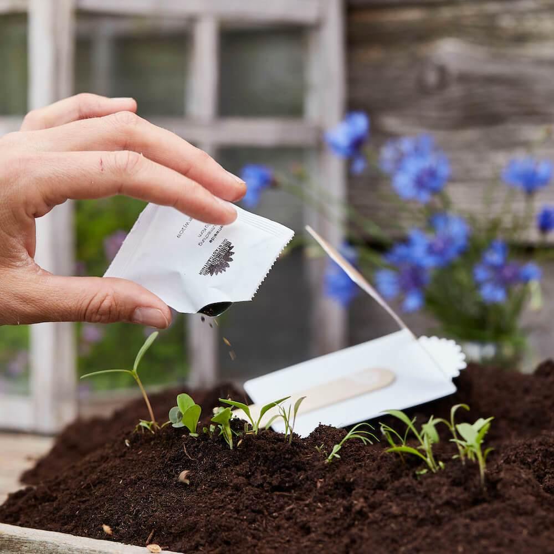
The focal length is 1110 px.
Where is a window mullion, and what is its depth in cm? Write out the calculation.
Pixel: (203, 117)
Opposite edges: (203, 385), (206, 14)
Size in pixels = √((206 - 203)² + (385 - 14)²) = 371 px
Actual size ≈ 41.8 cm
Distance from the camera = focal length · actual size / size in pixels = 1110 · 41.8 / 371 = 125.1 cm
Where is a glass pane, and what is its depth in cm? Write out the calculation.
Pixel: (277, 295)
Opposite edges: (266, 371), (276, 150)
Size in pixels = √((276 - 266)² + (371 - 150)²) = 221 px
Actual size ≈ 26.7 cm
Distance from the camera = focal length · actual size / size in pixels = 1110 · 26.7 / 221 = 134.1 cm
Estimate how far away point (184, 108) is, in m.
1.268
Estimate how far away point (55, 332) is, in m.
1.176
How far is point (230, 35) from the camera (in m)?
1.268
